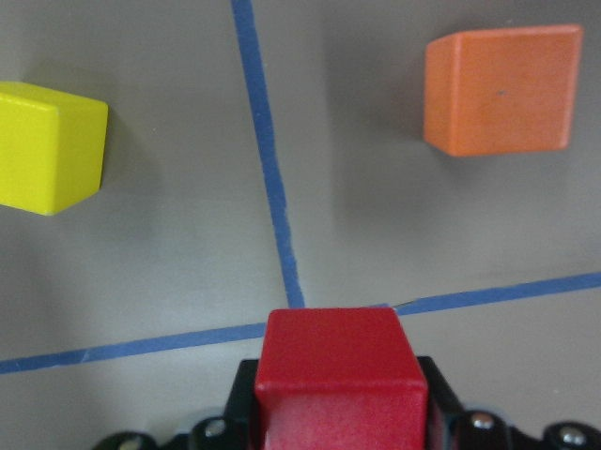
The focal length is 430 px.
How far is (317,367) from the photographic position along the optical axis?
13.1 cm

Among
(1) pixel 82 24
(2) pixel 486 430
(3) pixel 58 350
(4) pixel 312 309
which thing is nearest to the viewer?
(2) pixel 486 430

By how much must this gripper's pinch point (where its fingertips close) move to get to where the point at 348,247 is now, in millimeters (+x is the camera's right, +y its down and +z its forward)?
(14, -45, 90)

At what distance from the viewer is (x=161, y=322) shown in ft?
0.875

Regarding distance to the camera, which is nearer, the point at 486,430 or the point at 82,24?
the point at 486,430

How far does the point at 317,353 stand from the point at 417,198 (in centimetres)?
13.0

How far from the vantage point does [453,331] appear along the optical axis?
265 mm

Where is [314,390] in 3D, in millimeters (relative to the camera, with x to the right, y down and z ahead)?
(2, 48, 124)

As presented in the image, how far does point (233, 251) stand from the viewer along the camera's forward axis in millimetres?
252

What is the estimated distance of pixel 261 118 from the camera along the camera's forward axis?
22.9 centimetres

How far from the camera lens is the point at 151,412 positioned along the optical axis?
0.287 meters

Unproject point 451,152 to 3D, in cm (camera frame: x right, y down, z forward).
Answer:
(6.2, -3.0, 18.5)

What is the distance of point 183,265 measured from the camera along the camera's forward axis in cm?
25.5

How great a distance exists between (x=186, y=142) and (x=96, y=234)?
78 millimetres

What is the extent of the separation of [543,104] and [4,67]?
0.259 meters

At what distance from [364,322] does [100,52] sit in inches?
7.35

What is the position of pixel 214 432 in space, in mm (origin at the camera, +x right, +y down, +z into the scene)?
(-23, 52, 108)

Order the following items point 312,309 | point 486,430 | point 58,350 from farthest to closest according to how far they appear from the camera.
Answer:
point 58,350 → point 312,309 → point 486,430

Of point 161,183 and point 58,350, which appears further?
point 58,350

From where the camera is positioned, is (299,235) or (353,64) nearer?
(353,64)

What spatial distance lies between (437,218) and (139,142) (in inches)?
6.63

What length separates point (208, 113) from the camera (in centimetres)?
22.9

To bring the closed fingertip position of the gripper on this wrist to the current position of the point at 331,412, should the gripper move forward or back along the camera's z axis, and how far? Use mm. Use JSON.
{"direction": "back", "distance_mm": 34}

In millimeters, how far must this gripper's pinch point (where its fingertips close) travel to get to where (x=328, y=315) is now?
25

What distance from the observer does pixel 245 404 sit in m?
0.123

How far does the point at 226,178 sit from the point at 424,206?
111mm

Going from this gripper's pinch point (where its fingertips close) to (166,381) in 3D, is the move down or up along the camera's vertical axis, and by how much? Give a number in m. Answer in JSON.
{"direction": "down", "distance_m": 0.043}
